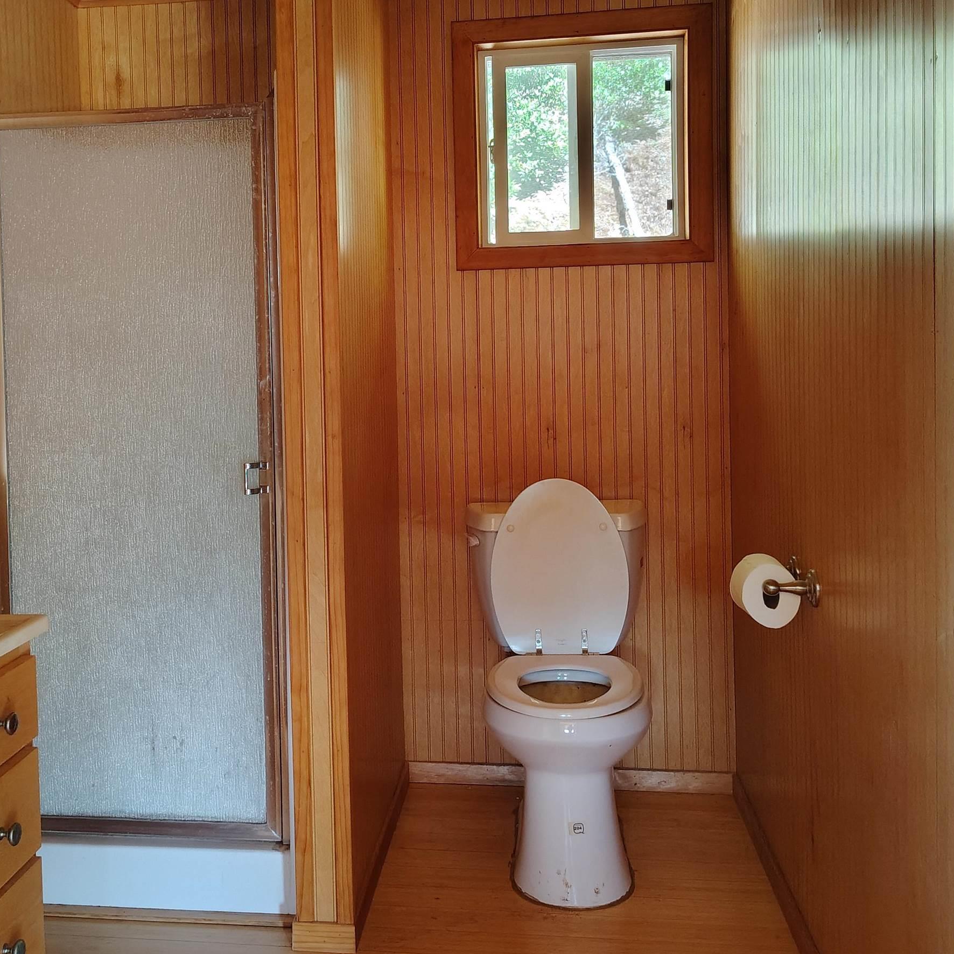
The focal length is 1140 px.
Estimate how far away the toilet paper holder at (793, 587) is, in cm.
223.5
